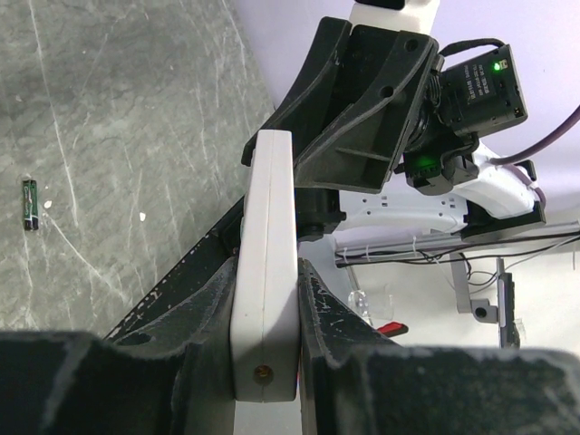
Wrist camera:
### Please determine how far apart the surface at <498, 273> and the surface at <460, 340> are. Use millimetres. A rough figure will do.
631

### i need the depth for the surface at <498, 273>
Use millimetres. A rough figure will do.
708

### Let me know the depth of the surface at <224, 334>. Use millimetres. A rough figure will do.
78

